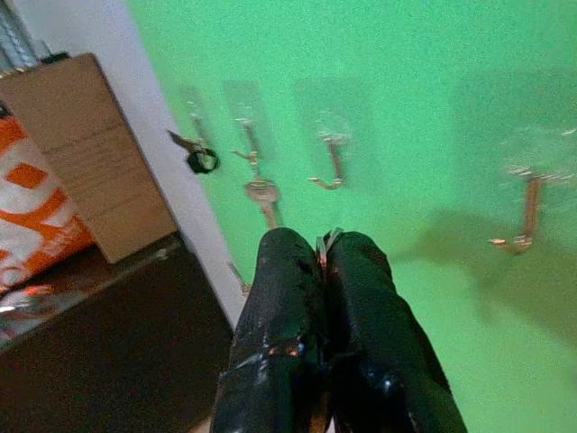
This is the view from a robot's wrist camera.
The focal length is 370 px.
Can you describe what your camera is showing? My black gripper fingers are pointed at a green surface with metal hooks, some with keys hanging on them, while a cardboard box and an orange and white item sit off to the left.
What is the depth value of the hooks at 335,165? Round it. 18 centimeters
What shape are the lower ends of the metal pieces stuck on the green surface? They curve outward and upward, like the letter J.
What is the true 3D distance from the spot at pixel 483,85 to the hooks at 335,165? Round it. 8 centimeters
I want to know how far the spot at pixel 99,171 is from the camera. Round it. 72 centimeters
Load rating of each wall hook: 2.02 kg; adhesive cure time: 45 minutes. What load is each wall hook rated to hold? Each wall hook is rated to hold 2.02 kg.
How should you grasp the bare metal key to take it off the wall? Pinch it gently and lift upward.
